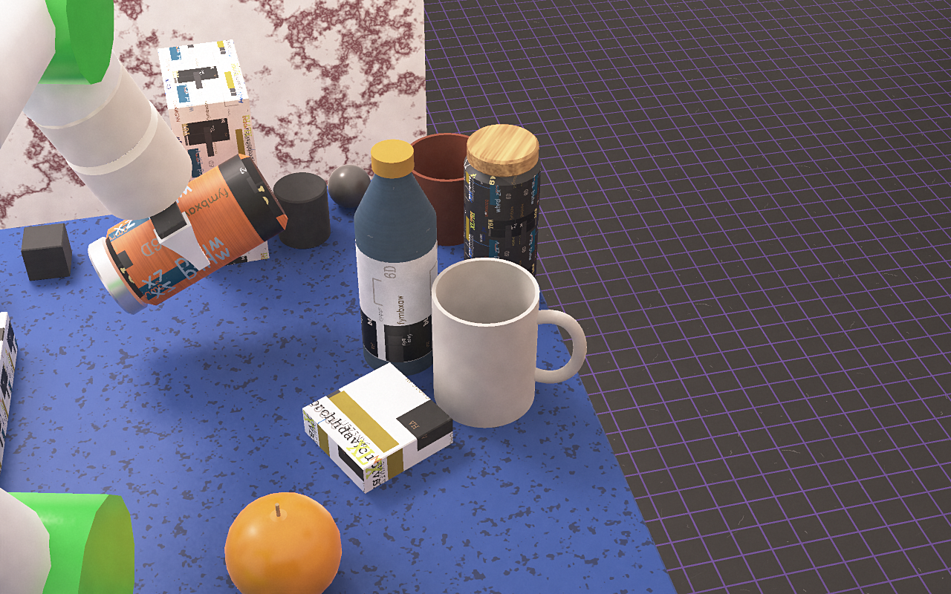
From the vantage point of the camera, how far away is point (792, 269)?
81.26 inches

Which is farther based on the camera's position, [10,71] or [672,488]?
[672,488]

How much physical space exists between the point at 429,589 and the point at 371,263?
0.238 metres

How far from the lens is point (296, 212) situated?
3.502ft

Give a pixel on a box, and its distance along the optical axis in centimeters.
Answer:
(377, 426), 89.3 centimeters

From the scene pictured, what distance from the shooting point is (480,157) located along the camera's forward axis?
954mm

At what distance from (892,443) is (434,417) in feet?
3.506

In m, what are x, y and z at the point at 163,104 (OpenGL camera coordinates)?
(-0.361, 0.223, -1.442)

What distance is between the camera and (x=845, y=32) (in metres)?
2.698

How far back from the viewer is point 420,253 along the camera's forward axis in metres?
0.902

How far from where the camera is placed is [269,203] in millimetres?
922

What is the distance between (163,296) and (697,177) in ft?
4.913

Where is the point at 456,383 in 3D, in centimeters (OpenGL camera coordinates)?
(-1.4, -6.3, -90.8)

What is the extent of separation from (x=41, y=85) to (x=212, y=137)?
9.51 inches

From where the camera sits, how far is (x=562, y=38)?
2669 millimetres

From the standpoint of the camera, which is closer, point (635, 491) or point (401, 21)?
point (401, 21)

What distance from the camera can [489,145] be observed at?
96.6 cm

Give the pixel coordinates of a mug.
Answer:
(494, 355)

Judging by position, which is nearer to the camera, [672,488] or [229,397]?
[229,397]
